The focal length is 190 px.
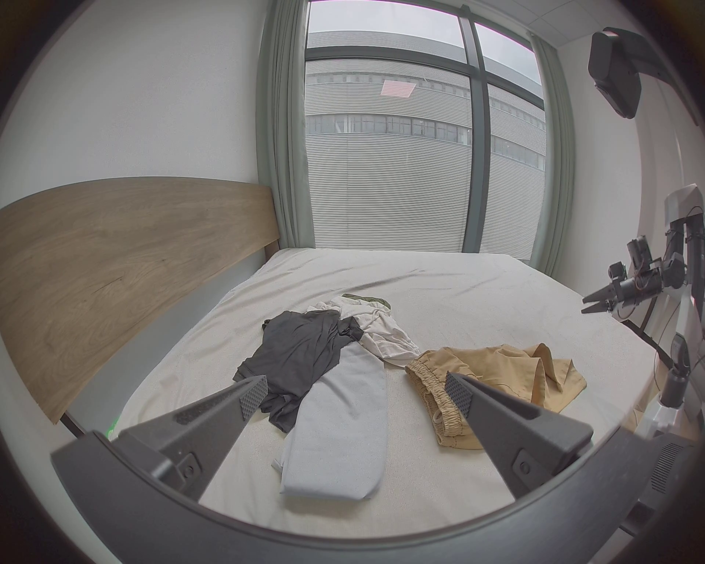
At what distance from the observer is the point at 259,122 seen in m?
1.005

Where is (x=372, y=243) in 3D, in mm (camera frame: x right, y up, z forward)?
(168, 328, 1556)

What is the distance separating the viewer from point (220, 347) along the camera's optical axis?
0.442 meters

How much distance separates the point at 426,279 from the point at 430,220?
0.850 metres

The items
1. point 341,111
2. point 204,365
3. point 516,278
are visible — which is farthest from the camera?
point 341,111

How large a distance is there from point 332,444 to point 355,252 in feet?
3.853

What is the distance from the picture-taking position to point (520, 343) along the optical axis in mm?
447

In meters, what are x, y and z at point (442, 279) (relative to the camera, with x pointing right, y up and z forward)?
(0.445, 0.018, 0.887)

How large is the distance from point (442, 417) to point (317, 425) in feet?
0.699

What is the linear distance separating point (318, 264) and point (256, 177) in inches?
31.14

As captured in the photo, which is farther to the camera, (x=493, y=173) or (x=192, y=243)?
(x=493, y=173)

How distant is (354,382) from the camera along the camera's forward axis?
1.208 feet

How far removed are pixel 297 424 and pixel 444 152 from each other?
1849mm

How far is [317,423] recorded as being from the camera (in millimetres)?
273

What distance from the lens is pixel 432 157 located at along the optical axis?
1.296 metres

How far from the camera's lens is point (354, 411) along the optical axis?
313 millimetres

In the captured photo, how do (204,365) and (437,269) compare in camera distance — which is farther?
(437,269)

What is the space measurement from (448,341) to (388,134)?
4.938 ft

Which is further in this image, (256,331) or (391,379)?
(256,331)

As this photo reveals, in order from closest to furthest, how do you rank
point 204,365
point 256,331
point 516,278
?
point 204,365, point 256,331, point 516,278

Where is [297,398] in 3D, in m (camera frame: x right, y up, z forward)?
(-0.099, -0.212, 0.310)

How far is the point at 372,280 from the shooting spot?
85.8 centimetres

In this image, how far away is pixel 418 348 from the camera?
1.575 feet
